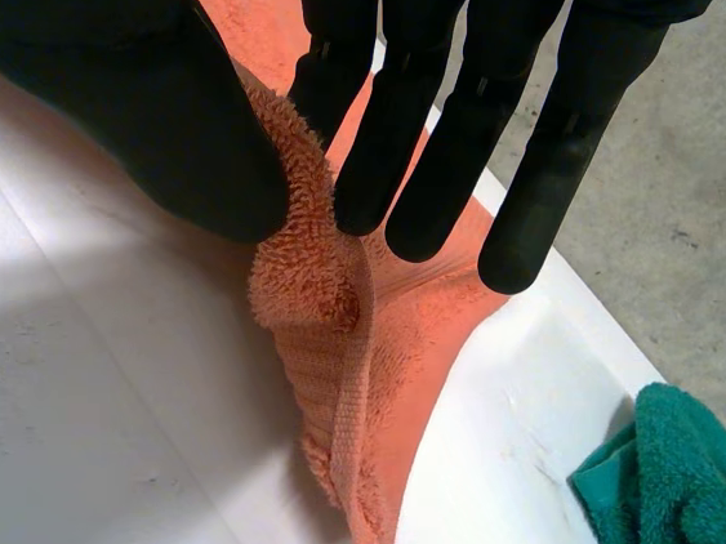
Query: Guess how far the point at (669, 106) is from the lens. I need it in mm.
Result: ~519 millimeters.
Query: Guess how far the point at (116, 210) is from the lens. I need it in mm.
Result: ~174 millimeters.
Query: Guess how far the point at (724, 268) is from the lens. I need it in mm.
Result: ~528 millimeters.
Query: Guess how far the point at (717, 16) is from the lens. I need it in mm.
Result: ~486 millimeters.
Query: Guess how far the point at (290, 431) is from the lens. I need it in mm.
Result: ~173 millimeters.
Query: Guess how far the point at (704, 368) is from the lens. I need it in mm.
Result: ~554 millimeters.
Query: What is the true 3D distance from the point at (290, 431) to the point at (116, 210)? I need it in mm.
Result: ~97 millimeters.
